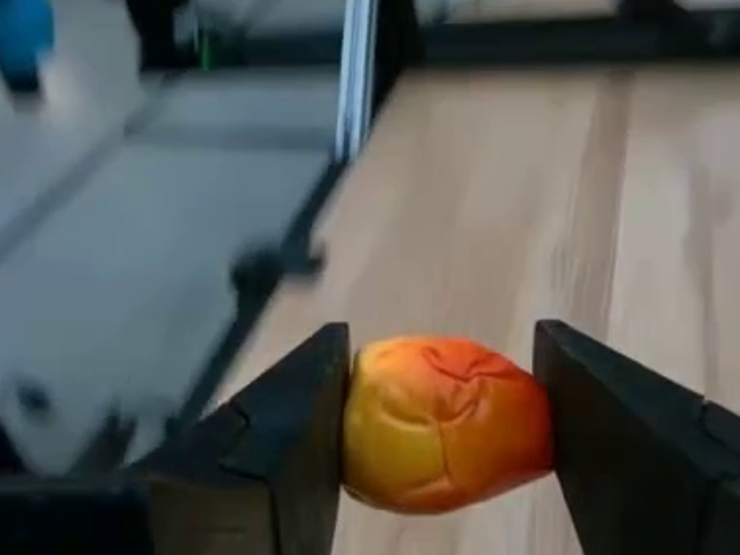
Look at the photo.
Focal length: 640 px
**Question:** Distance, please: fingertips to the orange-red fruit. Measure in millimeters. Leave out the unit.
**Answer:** 20

